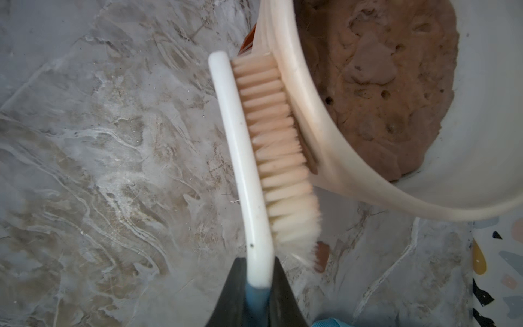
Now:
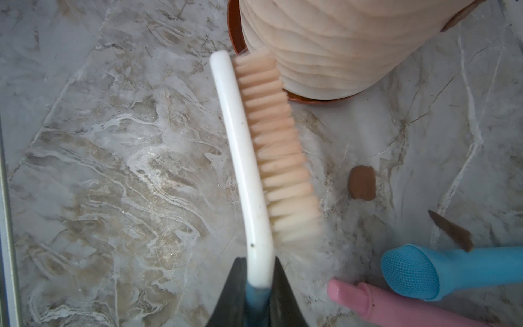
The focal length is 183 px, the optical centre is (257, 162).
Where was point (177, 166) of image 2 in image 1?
[151, 199]
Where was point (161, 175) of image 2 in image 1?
[132, 204]
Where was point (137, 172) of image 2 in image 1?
[107, 194]
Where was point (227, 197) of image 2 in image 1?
[195, 242]
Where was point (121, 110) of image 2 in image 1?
[101, 122]
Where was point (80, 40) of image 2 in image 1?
[67, 22]
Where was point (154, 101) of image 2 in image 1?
[142, 124]
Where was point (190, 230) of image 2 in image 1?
[150, 266]
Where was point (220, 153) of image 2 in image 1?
[199, 198]
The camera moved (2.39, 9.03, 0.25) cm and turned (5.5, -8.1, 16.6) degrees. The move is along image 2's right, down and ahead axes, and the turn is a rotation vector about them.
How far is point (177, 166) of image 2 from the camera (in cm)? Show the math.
Match in image 1: (151, 199)
Lens distortion: small
Without the rotation = (151, 199) rotated by (-5.5, 8.1, -16.6) degrees = (197, 239)
Disparity in y = 239 - 166 = 73 px
Pixels from centre = 239 - 162 = 77 px
Depth = (focal length * move down - pixels from centre * move ahead) / disparity = (183 * 9.03 - 77 * 0.25) / 73 = (1652.49 - 19.25) / 73 = 1633.24 / 73 = 22.4 cm
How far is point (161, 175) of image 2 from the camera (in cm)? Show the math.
Match in image 1: (132, 204)
Lens distortion: small
Without the rotation = (132, 204) rotated by (-5.5, 8.1, -16.6) degrees = (181, 248)
Disparity in y = 248 - 175 = 73 px
Pixels from centre = 248 - 162 = 86 px
Depth = (focal length * move down - pixels from centre * move ahead) / disparity = (183 * 9.03 - 86 * 0.25) / 73 = (1652.49 - 21.5) / 73 = 1630.99 / 73 = 22.3 cm
